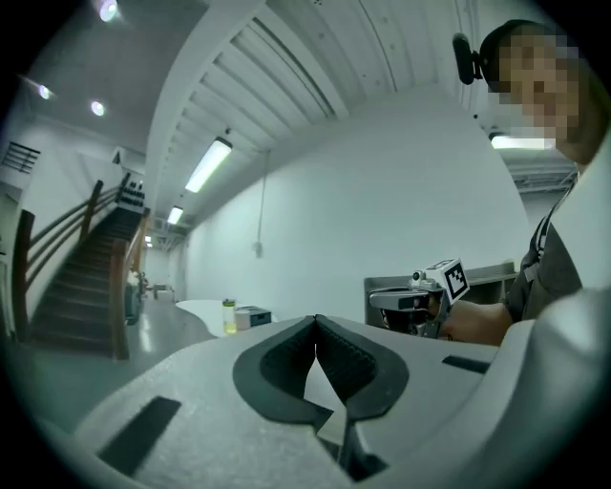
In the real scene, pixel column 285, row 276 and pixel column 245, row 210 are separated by 105 centimetres, point to point.
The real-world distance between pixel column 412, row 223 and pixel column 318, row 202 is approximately 67 centimetres.
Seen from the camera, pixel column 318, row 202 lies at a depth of 109 centimetres.
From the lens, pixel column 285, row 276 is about 114 centimetres away.
